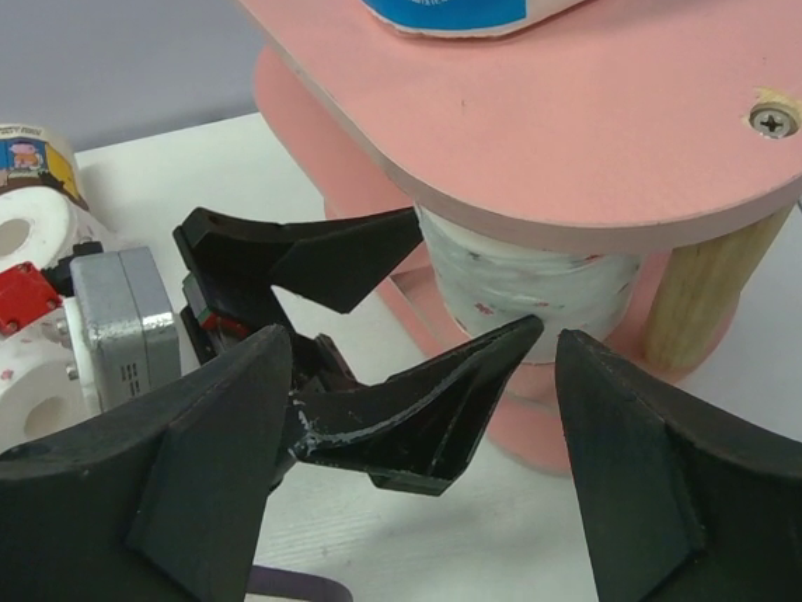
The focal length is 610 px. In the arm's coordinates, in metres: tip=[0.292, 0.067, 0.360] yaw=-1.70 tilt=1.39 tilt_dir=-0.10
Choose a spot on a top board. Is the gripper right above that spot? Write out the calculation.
Top board: pixel (628, 125)
Going straight down, the gripper lands at: (503, 520)
Gap right in the picture: about 0.060 m
Gap up in the picture: about 0.063 m
Picture right, in the arm's axes = (cos(yaw), sin(yaw)) = (cos(-1.70), sin(-1.70)) = (-0.129, -0.992)
Picture up, in the arm's axes = (-sin(yaw), cos(yaw)) = (0.992, -0.129)
Move = gap right * picture right + gap up * picture up = 0.060 * (-0.129, -0.992) + 0.063 * (0.992, -0.129) = (0.055, -0.068) m
Target = tip + move = (0.292, 0.067) + (0.055, -0.068) = (0.347, -0.001) m
Length of the move = sqrt(0.055^2 + (-0.068)^2) = 0.087 m
Lined up (within 0.02 m)? 0.087 >= 0.02, so no
